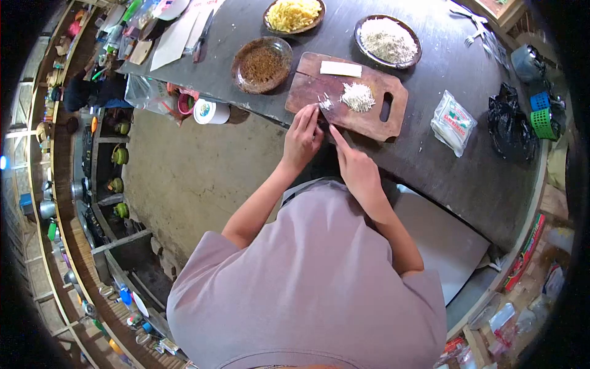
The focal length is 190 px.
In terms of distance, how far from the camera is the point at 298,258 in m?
0.250

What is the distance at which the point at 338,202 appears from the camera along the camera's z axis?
398mm

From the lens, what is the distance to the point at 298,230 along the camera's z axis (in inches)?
12.64

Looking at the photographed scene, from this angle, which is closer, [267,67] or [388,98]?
[388,98]

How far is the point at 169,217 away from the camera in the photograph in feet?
6.363

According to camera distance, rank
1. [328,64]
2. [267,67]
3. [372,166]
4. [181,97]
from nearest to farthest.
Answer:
[372,166], [328,64], [267,67], [181,97]

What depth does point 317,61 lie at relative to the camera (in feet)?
1.395

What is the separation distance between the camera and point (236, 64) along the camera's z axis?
477 mm

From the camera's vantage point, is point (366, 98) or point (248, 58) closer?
point (366, 98)

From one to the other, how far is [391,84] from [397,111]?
0.071m

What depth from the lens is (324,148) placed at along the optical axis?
1.978ft

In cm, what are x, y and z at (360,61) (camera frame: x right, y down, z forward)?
(17.5, -30.3, 40.1)

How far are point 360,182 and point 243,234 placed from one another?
0.938 feet

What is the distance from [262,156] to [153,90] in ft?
3.812

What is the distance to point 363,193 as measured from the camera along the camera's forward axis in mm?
365

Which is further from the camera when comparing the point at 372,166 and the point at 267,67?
the point at 267,67

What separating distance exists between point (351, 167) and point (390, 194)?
0.906 ft

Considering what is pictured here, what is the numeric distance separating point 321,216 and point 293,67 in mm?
380

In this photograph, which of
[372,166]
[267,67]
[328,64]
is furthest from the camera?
[267,67]

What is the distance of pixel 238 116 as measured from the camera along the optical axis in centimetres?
153.9

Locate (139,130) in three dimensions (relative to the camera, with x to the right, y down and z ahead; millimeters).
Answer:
(-2189, -675, 1956)

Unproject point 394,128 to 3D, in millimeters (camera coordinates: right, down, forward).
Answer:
(245, -118, 398)

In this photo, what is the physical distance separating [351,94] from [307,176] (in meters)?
0.292
